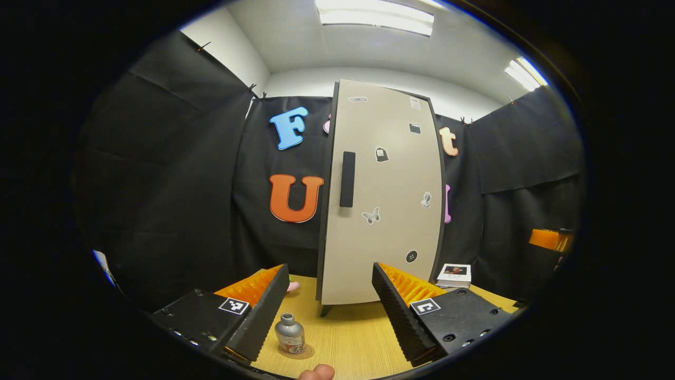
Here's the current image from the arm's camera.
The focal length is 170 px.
Depth reading at the spot at x=239, y=172?
a) 146 cm
b) 87 cm
c) 52 cm
d) 246 cm
b) 87 cm
Judging from the image, how far is the spot at x=298, y=236 from the spot at x=460, y=193?
a) 105 cm
b) 491 cm
c) 227 cm
a) 105 cm
Work out how far the spot at x=298, y=236 is from the camera's viewpoint.
a) 84 cm
b) 48 cm
c) 149 cm
a) 84 cm
How far is the spot at x=297, y=215 from where the picture was taken?
a) 362 cm
b) 86 cm
c) 42 cm
d) 177 cm
b) 86 cm
Ranking the spot at x=460, y=193 and the spot at x=276, y=305 by distance from the camera, which comes out farther?
a) the spot at x=276, y=305
b) the spot at x=460, y=193
b) the spot at x=460, y=193
Is it the spot at x=362, y=69 or the spot at x=311, y=265 that's farther from the camera?
a) the spot at x=362, y=69
b) the spot at x=311, y=265
a) the spot at x=362, y=69
